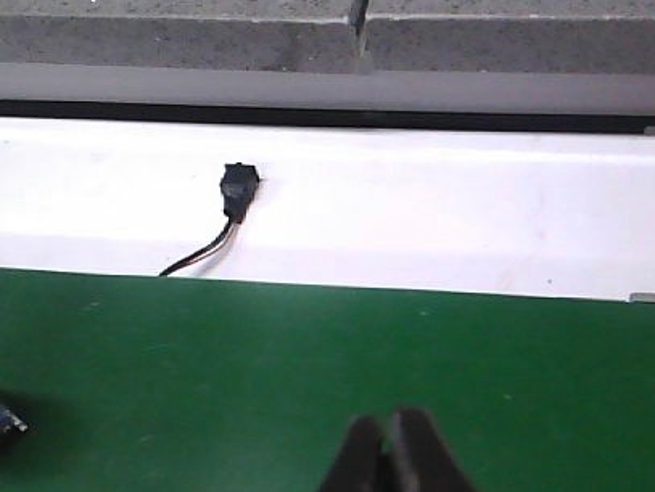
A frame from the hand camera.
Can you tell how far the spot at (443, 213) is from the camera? 0.481 m
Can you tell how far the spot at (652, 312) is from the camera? 0.338 m
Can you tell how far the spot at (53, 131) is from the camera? 0.587 m
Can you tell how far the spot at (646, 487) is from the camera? 0.296 m
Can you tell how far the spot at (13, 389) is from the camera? 0.371 m
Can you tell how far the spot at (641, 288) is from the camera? 0.424 m
